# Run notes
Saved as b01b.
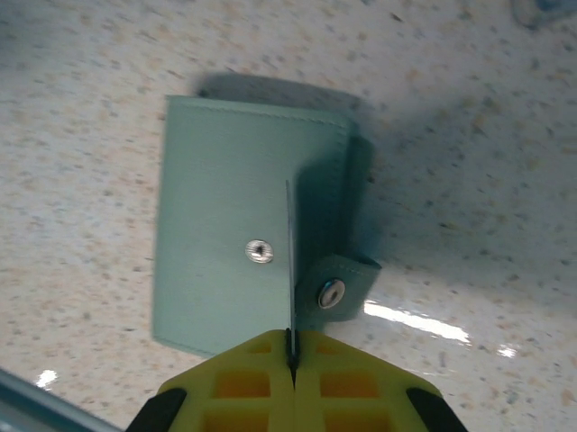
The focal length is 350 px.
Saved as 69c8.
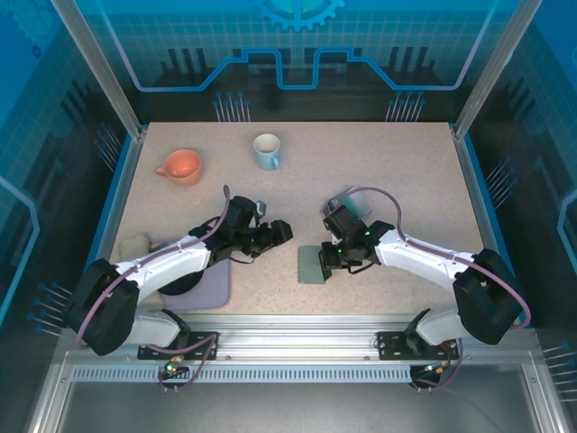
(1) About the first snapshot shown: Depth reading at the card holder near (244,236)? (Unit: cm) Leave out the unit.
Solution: 13.1
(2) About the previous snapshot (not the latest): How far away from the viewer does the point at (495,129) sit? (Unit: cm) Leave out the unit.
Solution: 11.4
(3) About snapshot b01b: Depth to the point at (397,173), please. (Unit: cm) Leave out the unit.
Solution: 12.6
